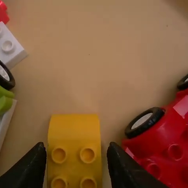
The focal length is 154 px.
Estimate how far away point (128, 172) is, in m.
0.061
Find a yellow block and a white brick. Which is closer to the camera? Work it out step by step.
Yellow block: at (74, 133), depth ≈ 9.1 cm
White brick: at (5, 44), depth ≈ 11.3 cm
Compare the depths: 9.1 < 11.3
Closer: yellow block
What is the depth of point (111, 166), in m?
0.087
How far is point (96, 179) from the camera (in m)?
0.083
